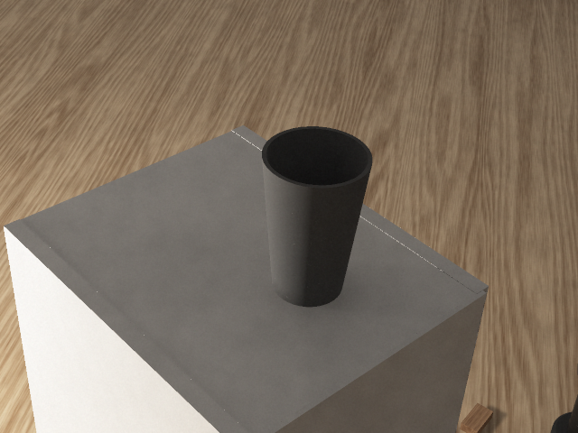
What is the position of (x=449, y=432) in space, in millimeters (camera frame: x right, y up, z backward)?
(129, -174, -791)

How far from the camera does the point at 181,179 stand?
0.803 metres

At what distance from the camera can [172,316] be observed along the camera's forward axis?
26.53 inches

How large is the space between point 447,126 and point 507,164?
0.163 metres

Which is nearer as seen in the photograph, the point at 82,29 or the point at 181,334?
the point at 181,334

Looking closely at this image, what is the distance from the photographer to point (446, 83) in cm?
213.2

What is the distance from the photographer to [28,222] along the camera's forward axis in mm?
749

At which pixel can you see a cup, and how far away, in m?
(312, 211), 0.626 m

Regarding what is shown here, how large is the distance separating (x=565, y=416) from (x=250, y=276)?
778 mm

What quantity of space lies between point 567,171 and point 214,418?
4.645 ft

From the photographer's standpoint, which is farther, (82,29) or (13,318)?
(82,29)

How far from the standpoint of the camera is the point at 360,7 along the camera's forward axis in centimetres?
241.7

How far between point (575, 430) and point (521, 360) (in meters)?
0.193

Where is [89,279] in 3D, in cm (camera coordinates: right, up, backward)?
(-14.2, -4.5, -70.0)

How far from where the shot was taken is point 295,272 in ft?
2.189

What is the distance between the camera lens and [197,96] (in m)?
2.036

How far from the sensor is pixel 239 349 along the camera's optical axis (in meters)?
0.651

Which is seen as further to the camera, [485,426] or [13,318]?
[13,318]
